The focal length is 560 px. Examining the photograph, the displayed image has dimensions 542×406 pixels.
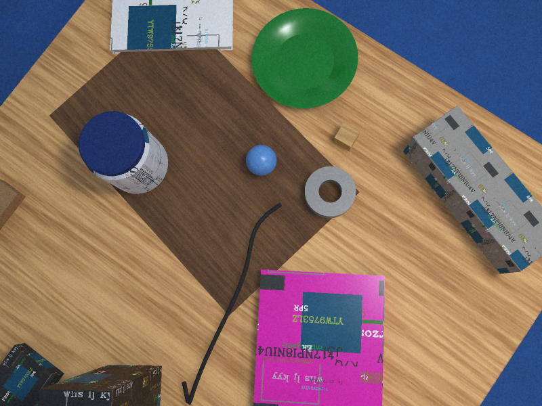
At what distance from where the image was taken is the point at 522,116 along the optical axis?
5.580 ft

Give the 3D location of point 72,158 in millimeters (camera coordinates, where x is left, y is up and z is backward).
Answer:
(291, 65, -816)

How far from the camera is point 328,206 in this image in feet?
2.494

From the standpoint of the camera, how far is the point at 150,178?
2.471ft

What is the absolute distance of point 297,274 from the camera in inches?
29.45

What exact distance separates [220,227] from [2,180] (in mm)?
326

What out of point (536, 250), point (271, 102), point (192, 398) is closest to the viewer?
point (536, 250)

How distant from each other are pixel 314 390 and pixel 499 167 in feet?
1.216

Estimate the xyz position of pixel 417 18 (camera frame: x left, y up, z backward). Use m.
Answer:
(-0.466, 0.590, -1.773)

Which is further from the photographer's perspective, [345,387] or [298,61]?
[298,61]

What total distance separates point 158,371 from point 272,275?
0.654 ft

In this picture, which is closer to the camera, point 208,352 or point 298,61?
point 208,352

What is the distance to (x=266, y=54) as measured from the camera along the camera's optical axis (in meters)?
0.813

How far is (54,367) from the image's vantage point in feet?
2.498

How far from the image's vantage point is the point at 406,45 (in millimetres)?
1761

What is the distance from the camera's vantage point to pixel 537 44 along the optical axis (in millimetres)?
1735

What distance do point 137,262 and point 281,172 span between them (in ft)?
0.790

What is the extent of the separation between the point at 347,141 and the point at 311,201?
0.098 meters

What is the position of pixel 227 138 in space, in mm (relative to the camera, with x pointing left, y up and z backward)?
(63, 94, -805)

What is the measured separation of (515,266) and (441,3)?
4.365 feet

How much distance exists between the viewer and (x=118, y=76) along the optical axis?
2.726 feet

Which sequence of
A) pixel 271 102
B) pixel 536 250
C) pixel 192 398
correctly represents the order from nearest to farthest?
pixel 536 250, pixel 192 398, pixel 271 102

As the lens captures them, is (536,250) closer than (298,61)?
Yes
